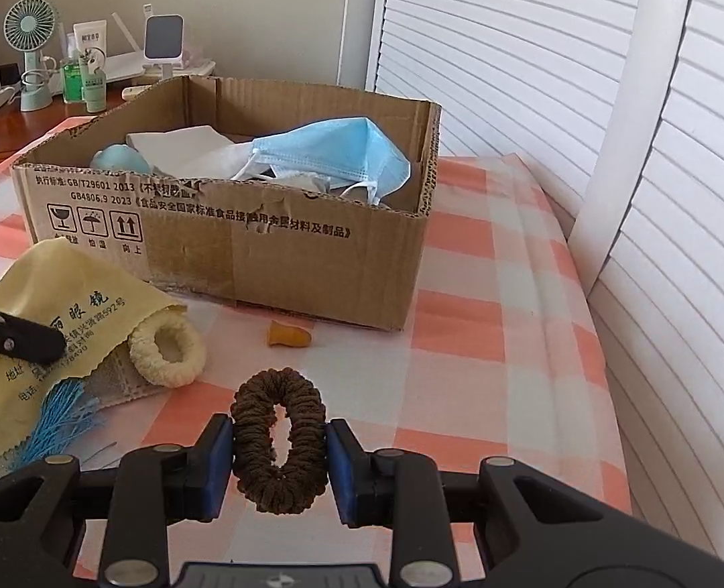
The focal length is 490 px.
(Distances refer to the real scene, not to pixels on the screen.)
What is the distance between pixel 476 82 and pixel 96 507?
683 mm

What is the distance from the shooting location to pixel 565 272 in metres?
0.369

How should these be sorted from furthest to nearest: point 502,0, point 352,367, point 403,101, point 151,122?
point 502,0, point 403,101, point 151,122, point 352,367

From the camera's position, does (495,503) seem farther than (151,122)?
No

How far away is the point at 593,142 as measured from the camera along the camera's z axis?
1.433 ft

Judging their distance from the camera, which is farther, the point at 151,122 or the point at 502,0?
the point at 502,0

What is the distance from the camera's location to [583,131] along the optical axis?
45.0cm

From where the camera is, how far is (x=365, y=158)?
1.277 feet

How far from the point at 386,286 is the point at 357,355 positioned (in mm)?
40

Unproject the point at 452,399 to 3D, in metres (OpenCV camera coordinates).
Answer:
(0.048, 0.054, 0.251)

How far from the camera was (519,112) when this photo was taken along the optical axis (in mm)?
549

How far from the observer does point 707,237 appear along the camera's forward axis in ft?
0.937

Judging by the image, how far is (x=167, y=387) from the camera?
23.0cm

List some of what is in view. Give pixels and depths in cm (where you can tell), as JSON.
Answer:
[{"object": "cream scrunchie", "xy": [169, 350], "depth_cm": 23.8}, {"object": "brown scrunchie", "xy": [276, 440]}, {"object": "checked tablecloth", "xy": [499, 335], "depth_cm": 29.6}, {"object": "blue face mask", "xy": [331, 150], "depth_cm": 37.4}]

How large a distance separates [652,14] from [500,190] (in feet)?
0.750

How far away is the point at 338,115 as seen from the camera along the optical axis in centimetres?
45.2

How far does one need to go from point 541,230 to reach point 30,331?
390 millimetres

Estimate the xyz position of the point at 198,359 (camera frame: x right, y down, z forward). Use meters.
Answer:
(-0.081, 0.033, 0.237)
